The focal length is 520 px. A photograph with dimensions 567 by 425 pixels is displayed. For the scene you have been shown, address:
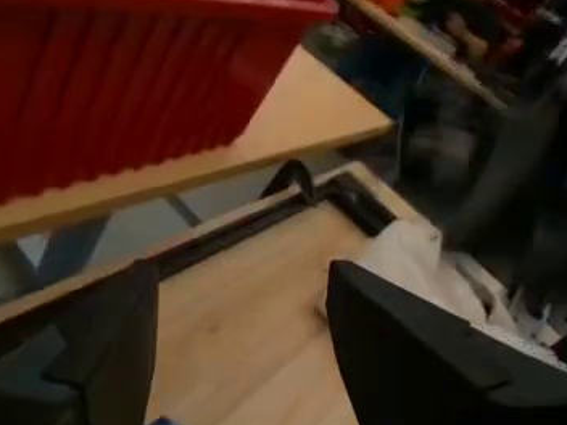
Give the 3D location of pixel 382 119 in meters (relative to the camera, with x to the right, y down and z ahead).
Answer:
(0.185, -0.179, 1.039)

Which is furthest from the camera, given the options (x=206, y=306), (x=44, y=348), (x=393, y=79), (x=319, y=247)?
(x=393, y=79)

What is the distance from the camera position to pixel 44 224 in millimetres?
402

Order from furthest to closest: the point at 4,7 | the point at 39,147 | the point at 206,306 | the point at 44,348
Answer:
1. the point at 206,306
2. the point at 39,147
3. the point at 4,7
4. the point at 44,348

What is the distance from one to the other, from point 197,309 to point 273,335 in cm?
8.1

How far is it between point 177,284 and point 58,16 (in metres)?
0.27

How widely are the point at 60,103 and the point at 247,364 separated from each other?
10.72 inches

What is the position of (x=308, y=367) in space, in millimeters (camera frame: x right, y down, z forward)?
(21, 147, 507)

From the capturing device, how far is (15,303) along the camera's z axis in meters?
0.36

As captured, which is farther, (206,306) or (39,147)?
(206,306)

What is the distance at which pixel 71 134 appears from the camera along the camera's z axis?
0.39 meters

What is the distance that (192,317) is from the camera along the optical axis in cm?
46.7

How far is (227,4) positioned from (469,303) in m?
0.47

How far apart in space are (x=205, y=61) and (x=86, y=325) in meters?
0.42

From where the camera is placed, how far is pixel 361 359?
9.2cm

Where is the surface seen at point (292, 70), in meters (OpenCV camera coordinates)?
(0.013, -0.265, 0.977)

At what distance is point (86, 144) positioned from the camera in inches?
16.14

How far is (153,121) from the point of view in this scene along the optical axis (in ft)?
1.51

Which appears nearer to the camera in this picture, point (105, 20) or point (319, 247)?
point (105, 20)

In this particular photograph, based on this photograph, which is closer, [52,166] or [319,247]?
[52,166]

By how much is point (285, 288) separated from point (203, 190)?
0.14 m

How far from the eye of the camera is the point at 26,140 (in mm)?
354

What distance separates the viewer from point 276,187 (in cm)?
69.8
